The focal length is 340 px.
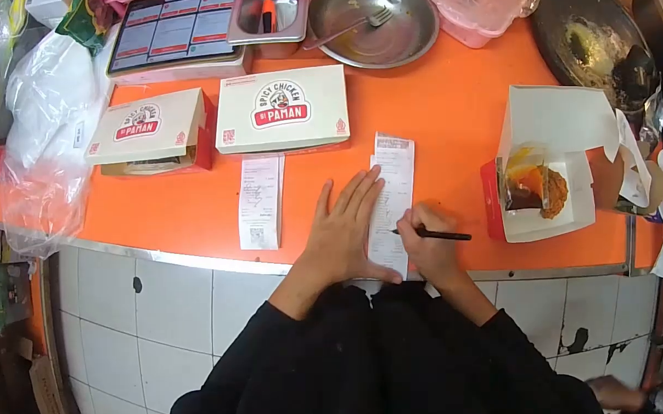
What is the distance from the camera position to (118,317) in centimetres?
131.3

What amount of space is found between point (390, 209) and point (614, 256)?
0.446 m

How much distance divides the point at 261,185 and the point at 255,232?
2.69 inches

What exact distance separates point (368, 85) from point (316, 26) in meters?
0.132

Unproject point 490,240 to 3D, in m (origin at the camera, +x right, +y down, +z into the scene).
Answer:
(0.241, 0.053, 0.473)

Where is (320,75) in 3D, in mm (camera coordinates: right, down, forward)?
(-17, -175, 426)

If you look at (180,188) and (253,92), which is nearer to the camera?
(253,92)

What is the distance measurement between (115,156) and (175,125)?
96 millimetres

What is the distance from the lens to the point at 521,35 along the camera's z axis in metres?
0.485

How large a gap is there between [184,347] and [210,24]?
4.340 ft

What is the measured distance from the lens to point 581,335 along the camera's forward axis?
4.104 ft

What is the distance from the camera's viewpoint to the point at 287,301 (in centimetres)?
39.2

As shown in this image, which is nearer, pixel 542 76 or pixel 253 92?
pixel 253 92

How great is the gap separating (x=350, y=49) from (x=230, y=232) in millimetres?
346

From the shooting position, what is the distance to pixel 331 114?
41.9cm

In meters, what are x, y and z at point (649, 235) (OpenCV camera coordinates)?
(0.640, 0.068, 0.452)

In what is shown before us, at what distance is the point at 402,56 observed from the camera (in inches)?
18.83

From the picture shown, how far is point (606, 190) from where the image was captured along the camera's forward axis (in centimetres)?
45.6

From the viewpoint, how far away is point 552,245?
1.534 ft

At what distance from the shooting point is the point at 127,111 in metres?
0.422
